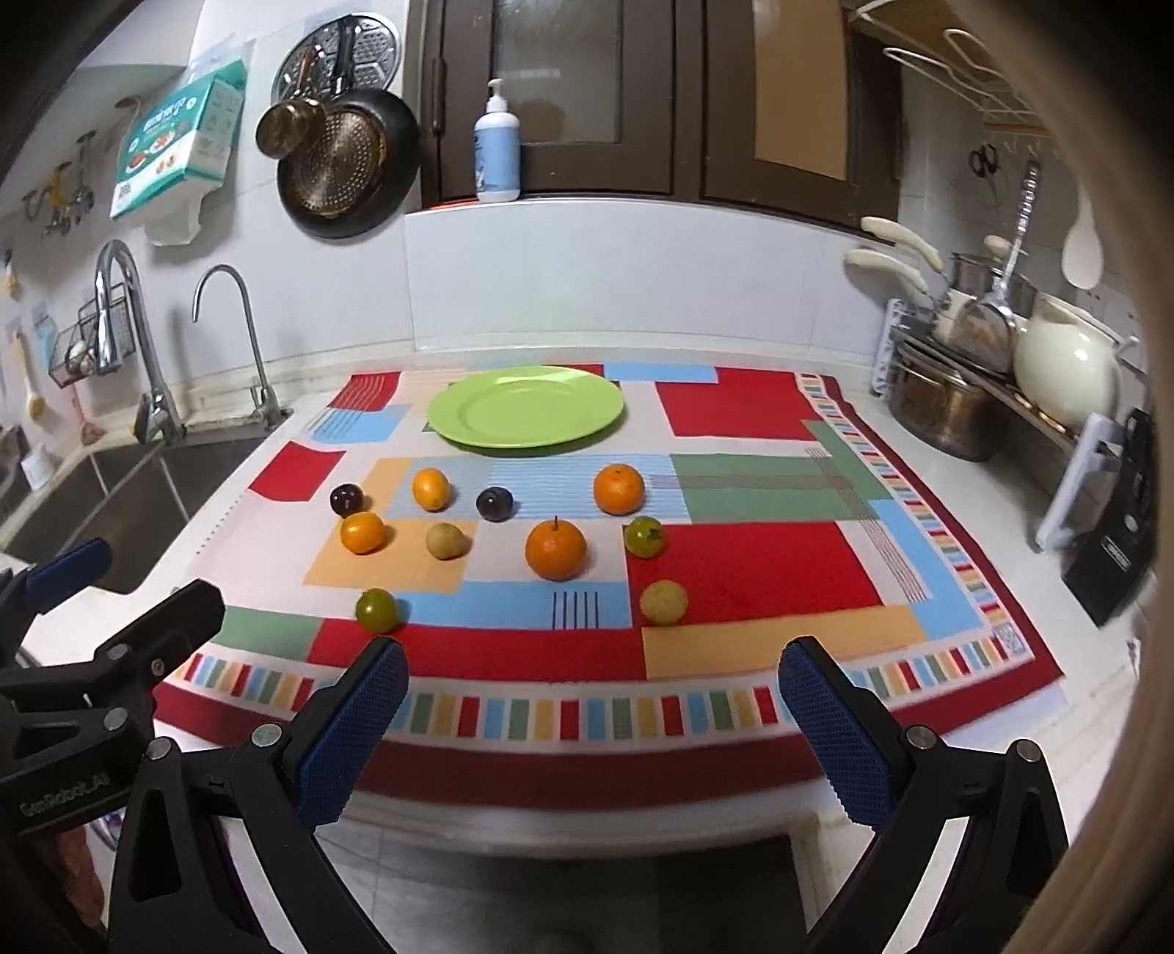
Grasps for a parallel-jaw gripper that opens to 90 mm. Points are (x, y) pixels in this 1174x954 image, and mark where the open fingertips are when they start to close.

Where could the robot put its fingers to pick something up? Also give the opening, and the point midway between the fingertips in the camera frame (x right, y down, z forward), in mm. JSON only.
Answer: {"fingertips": [[409, 510], [453, 487]], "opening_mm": 46, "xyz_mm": [-137, -5, 364]}

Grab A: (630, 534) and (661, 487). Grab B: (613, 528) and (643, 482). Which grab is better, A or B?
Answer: B

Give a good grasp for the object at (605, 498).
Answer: [[580, 484], [660, 516]]

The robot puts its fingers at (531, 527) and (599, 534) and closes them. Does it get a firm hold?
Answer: No

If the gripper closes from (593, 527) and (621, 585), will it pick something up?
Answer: No

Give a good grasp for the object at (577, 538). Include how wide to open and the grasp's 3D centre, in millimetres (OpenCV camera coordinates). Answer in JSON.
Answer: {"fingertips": [[520, 558], [593, 566]], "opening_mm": 50, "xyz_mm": [-26, 39, 303]}

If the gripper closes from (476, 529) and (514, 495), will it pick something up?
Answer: Yes

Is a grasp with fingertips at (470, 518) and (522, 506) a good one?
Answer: Yes

